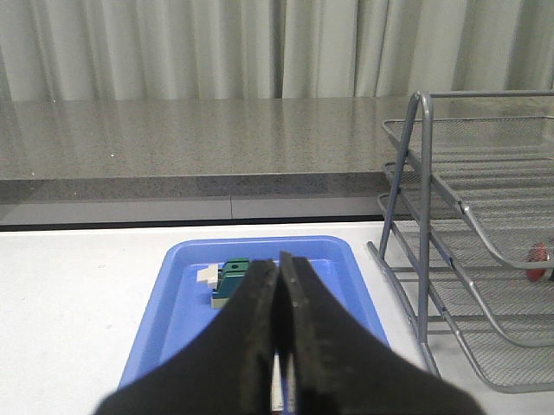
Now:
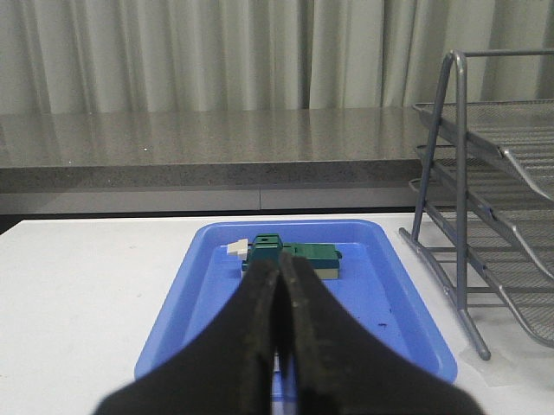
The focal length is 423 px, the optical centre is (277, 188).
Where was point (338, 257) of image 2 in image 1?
hidden
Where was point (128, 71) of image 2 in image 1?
[93, 56]
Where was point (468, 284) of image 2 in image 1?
[429, 314]
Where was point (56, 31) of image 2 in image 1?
[13, 14]
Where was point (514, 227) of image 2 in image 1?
[471, 283]
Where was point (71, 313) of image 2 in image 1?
[40, 349]
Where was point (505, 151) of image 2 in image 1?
[466, 208]
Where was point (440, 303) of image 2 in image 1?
[402, 330]
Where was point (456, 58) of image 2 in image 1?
[423, 99]
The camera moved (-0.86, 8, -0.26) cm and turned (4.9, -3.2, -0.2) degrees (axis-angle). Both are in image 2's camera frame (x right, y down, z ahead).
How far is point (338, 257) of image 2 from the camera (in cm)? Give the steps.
Match in image 1: hidden, so can't triangulate
Depth by eye ≈ 53.8 cm
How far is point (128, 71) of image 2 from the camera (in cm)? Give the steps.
Match in image 1: (93, 56)
Lens distortion: small
Without the rotation = (93, 56) rotated by (-4.9, 3.2, 0.2) degrees = (125, 97)
Shift in y = 97 − 71 = 26 px
Pixels from centre = 97 − 188 = -91 px
Depth = (focal length × move down − pixels from centre × move ahead) / shift = (423 × 8 − (-91) × (-0.26)) / 26 = (3384 − 23.66) / 26 = 3360.34 / 26 = 129.2 cm
